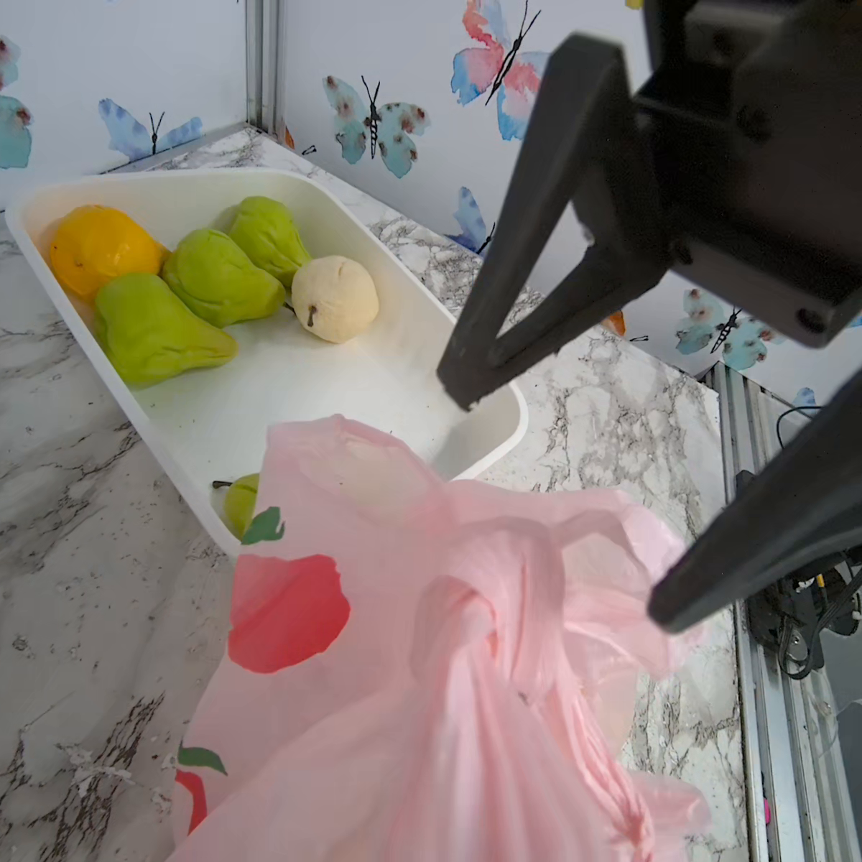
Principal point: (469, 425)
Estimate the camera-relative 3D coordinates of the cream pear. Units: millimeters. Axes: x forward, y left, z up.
(404, 119, 109)
